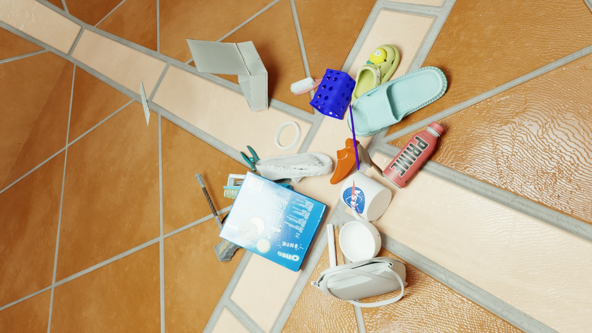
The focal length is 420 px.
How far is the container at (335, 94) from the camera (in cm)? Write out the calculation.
Edges: (342, 71), (324, 114)
Actual size ≈ 13.4 cm
Apparent size = √((342 - 324)² + (114 - 71)²) = 47 px
Depth = focal length · actual size / apparent size = 420 · 13.4 / 47 = 119.7 cm
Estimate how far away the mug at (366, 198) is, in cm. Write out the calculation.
Edges: (343, 184), (385, 210)
Actual size ≈ 12.5 cm
Apparent size = √((385 - 343)² + (210 - 184)²) = 49 px
Depth = focal length · actual size / apparent size = 420 · 12.5 / 49 = 107.1 cm
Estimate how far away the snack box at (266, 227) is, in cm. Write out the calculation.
Edges: (232, 204), (313, 240)
Actual size ≈ 23.9 cm
Apparent size = √((313 - 232)² + (240 - 204)²) = 89 px
Depth = focal length · actual size / apparent size = 420 · 23.9 / 89 = 112.8 cm
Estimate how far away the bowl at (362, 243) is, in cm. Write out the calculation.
Edges: (338, 240), (381, 240)
Actual size ≈ 10.4 cm
Apparent size = 381 - 338 = 43 px
Depth = focal length · actual size / apparent size = 420 · 10.4 / 43 = 101.6 cm
